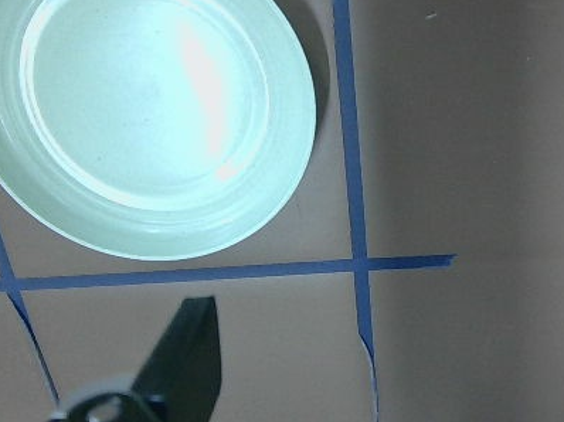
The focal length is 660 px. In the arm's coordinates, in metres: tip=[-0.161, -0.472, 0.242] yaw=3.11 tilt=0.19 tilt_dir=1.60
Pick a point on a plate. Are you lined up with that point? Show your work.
Plate: at (138, 101)
Going straight down, the gripper lands at: (390, 53)
Offset right in the picture: about -0.148 m
Offset up in the picture: about -0.024 m
Picture right, in the arm's axes = (cos(yaw), sin(yaw)) = (cos(3.11), sin(3.11)) = (-1.000, 0.032)
Picture up, in the arm's axes = (-sin(yaw), cos(yaw)) = (-0.032, -1.000)
Move = offset right * picture right + offset up * picture up = -0.148 * (-1.000, 0.032) + (-0.024) * (-0.032, -1.000) = (0.149, 0.019) m
Goal = tip + move = (-0.161, -0.472) + (0.149, 0.019) = (-0.012, -0.453) m
Distance to move = sqrt(0.149^2 + 0.019^2) = 0.150 m
Lined up (within 0.02 m)? 0.150 >= 0.02, so no
